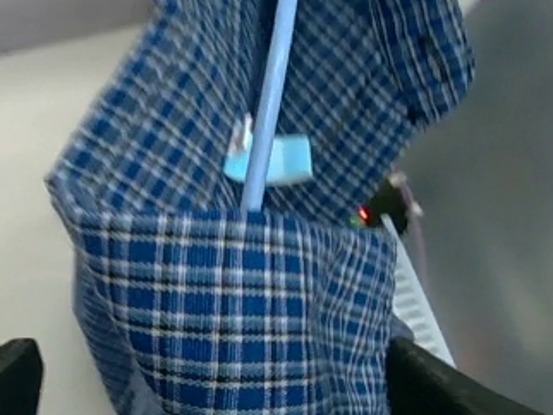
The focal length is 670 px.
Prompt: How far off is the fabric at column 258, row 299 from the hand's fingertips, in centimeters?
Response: approx 1.7 cm

